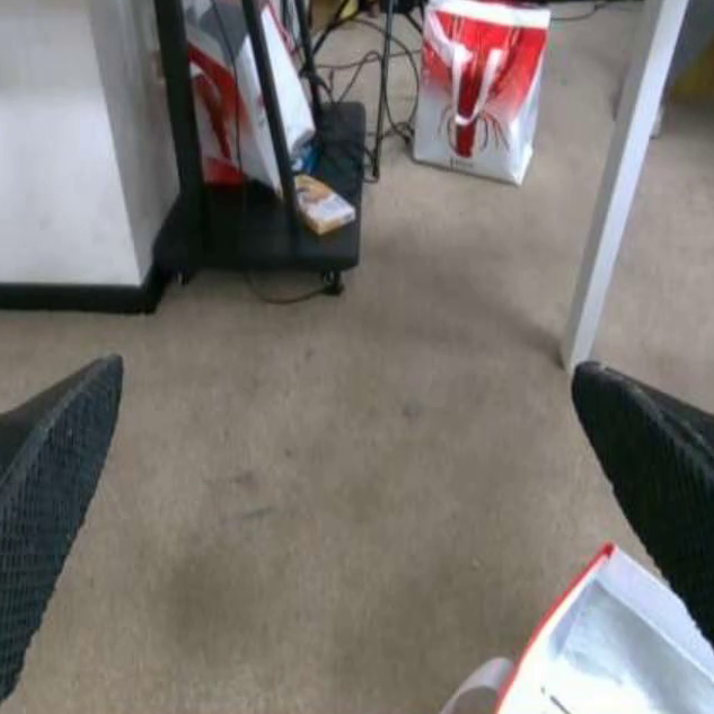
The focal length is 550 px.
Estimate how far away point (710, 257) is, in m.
1.136
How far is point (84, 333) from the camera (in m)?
1.047
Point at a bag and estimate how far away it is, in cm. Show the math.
Pixel: (483, 52)
Opposite edges: (421, 81), (537, 97)
Size in pixels = √((537 − 421)² + (97 − 81)²) = 117 px
True size ≈ 27.7 cm
Distance from the camera = focal length × true size / size in pixels = 550 × 27.7 / 117 = 130.2 cm
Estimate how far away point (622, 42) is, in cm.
209.8
